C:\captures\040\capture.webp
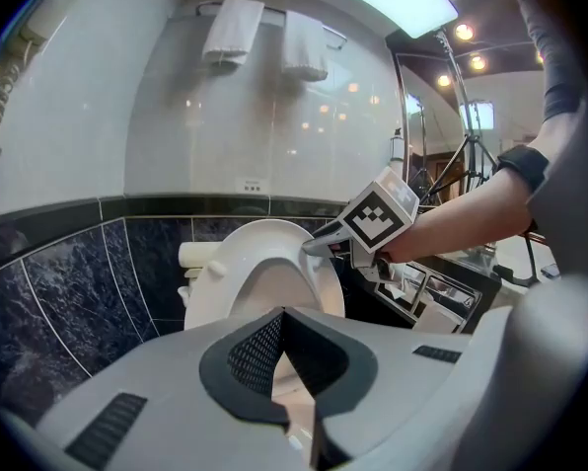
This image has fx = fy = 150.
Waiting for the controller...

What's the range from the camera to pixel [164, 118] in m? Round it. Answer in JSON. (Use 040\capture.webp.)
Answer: {"answer_m": 0.27}
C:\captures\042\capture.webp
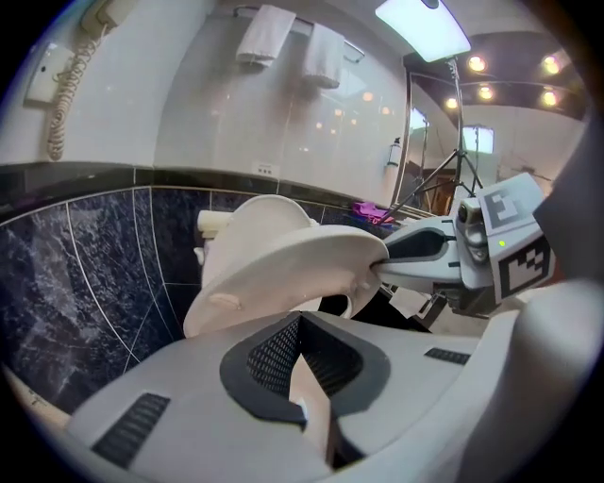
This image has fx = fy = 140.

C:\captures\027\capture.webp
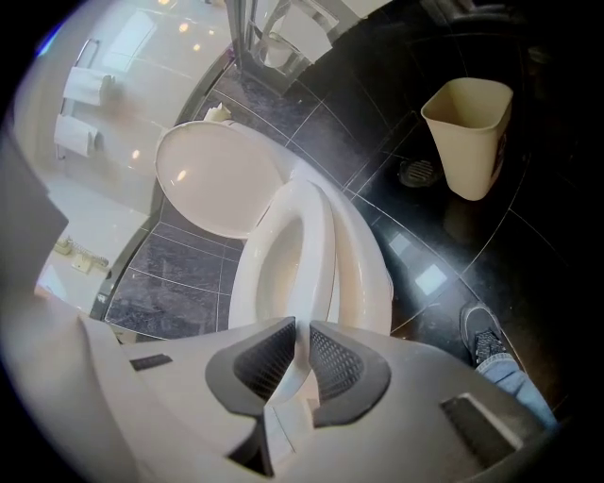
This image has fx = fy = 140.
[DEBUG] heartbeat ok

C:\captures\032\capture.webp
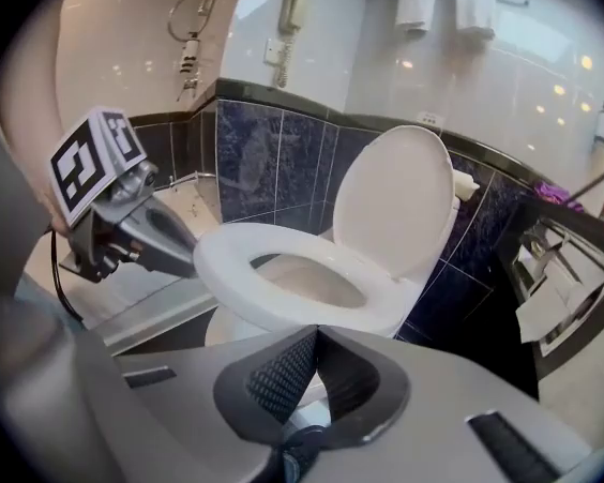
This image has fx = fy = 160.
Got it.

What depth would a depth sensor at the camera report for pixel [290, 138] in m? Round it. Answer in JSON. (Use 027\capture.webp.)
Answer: {"answer_m": 0.56}
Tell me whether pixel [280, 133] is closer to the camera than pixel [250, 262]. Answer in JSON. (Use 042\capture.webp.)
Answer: {"answer": false}
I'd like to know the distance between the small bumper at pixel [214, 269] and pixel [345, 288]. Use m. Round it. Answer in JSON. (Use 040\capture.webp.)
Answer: {"answer_m": 0.66}
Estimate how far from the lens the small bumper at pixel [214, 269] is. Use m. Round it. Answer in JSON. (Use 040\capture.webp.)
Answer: {"answer_m": 0.24}
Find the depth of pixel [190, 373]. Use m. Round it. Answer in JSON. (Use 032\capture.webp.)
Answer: {"answer_m": 0.05}
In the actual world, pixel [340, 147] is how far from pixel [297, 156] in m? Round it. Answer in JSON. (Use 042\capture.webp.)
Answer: {"answer_m": 0.21}
